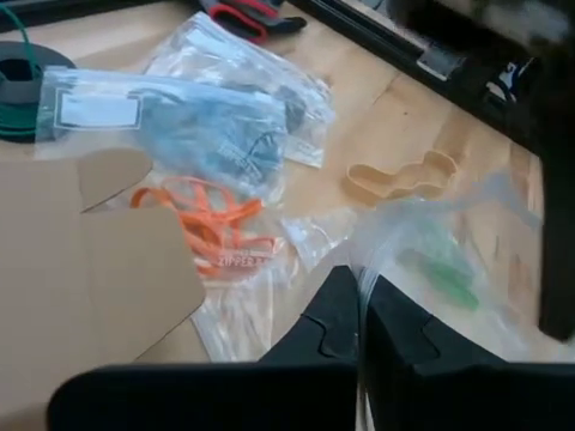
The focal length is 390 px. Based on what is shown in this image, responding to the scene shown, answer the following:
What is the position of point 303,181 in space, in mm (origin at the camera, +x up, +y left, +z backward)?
(31, -15, -352)

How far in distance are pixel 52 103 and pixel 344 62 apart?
0.396m

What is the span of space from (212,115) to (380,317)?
0.837ft

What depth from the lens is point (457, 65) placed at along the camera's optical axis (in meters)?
0.599

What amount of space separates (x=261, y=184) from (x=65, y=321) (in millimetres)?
171

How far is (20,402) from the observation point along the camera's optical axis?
148 mm

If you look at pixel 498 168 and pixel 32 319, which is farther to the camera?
pixel 498 168

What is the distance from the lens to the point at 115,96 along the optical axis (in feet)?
0.945

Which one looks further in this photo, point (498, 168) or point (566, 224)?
point (498, 168)

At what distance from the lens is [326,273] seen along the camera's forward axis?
290 millimetres

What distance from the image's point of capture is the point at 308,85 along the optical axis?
43.5cm

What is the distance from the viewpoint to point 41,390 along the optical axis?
0.152 m

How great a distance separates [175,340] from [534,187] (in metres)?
0.488

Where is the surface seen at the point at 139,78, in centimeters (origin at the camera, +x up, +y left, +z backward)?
(10.2, 10.9, -29.8)

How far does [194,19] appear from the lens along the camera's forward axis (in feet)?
1.250

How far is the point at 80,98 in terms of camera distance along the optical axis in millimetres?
280

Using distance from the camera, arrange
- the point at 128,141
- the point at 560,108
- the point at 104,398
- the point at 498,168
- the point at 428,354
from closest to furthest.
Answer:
the point at 104,398
the point at 428,354
the point at 560,108
the point at 128,141
the point at 498,168
